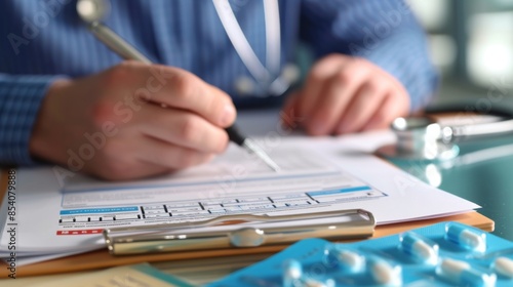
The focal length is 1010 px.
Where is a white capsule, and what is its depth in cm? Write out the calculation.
Location: (420, 249)
Endpoints: (401, 238), (437, 259)
Apparent size = √((437 - 401)² + (259 - 238)²) = 42 px
Actual size ≈ 1.7 cm
Distance from the camera = focal length × actual size / apparent size = 1010 × 1.7 / 42 = 40.9 cm
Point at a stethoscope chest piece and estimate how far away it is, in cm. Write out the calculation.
Location: (420, 140)
Endpoints: (378, 149), (459, 148)
Apparent size = √((459 - 378)² + (149 - 148)²) = 81 px
Actual size ≈ 4.9 cm
Distance from the camera = focal length × actual size / apparent size = 1010 × 4.9 / 81 = 61.1 cm
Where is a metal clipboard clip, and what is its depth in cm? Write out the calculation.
Location: (239, 232)
Endpoints: (106, 242), (375, 221)
Apparent size = √((375 - 106)² + (242 - 221)²) = 270 px
Actual size ≈ 11.8 cm
Distance from the camera = focal length × actual size / apparent size = 1010 × 11.8 / 270 = 44.1 cm
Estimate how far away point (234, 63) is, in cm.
80.6
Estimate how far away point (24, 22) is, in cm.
73.0
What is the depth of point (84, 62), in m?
0.753
